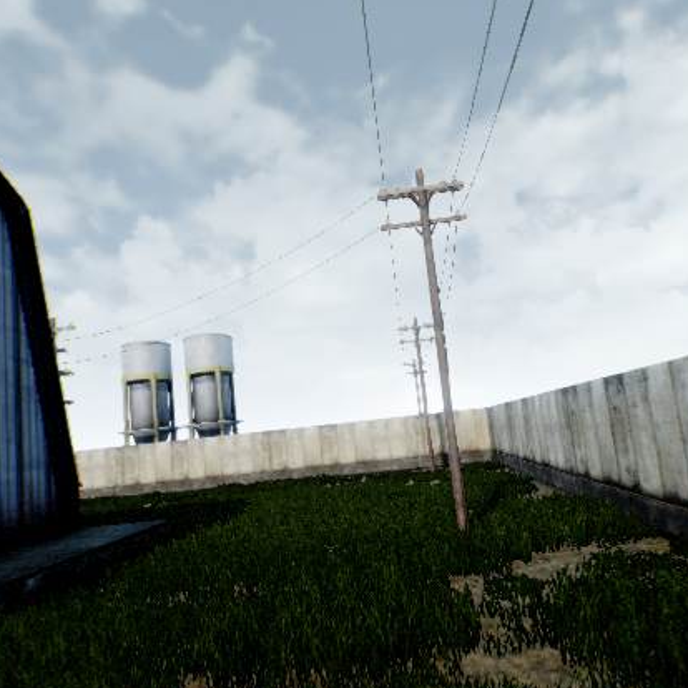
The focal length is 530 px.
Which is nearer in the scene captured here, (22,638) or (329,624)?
(329,624)

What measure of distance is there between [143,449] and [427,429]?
2098 cm

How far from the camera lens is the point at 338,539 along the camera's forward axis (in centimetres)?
1360

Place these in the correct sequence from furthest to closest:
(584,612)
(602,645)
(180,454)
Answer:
1. (180,454)
2. (584,612)
3. (602,645)

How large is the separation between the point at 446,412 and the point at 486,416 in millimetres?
24289

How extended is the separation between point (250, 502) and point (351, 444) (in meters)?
13.6

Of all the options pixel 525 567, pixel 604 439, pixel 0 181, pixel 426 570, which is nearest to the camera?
pixel 426 570

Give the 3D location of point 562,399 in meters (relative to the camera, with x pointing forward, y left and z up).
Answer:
(18.02, -7.58, -1.98)

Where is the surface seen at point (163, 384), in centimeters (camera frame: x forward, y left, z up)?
(4770, 1588, -378)

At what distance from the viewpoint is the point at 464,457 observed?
36.2m

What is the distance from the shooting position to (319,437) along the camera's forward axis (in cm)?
3777

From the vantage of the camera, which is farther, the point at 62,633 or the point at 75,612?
the point at 75,612

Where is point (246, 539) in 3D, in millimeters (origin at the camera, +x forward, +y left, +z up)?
(15433, 2811, -5757)

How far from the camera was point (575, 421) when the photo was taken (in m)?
16.8

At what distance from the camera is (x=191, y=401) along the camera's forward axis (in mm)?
45775

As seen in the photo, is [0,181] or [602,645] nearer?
[602,645]

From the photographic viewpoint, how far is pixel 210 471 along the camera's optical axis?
126ft

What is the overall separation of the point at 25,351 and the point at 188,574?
33.3 feet

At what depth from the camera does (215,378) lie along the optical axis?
46.2 metres

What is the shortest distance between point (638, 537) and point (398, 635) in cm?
730

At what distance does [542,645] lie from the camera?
21.7ft

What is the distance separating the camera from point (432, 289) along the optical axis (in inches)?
555

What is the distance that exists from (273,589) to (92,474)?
34.4 m
